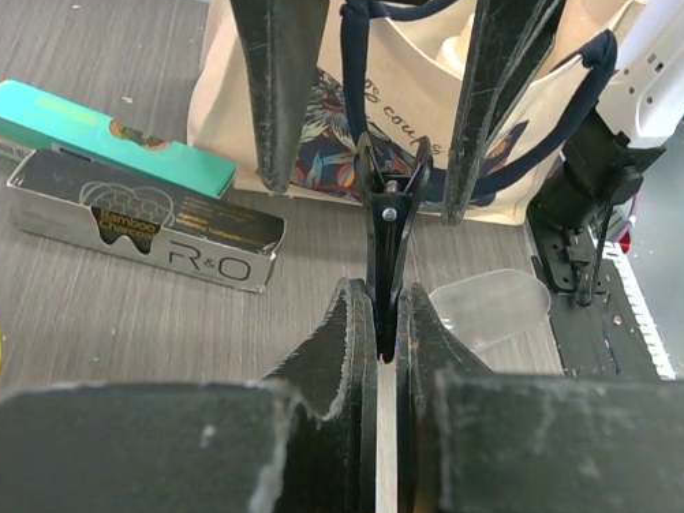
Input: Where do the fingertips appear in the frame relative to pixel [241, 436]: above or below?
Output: The fingertips appear above pixel [241, 436] in the frame.
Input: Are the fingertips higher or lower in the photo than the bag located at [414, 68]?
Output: In the photo, the fingertips appear lower than the bag located at [414, 68].
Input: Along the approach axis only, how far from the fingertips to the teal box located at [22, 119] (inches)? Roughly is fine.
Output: That'd be 9in.
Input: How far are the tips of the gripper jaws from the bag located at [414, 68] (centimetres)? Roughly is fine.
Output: Looks like 19cm.
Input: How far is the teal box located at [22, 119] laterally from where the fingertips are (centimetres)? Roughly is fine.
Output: Roughly 27cm to the left.
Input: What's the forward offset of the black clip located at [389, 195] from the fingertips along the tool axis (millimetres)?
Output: Looks like 28mm.
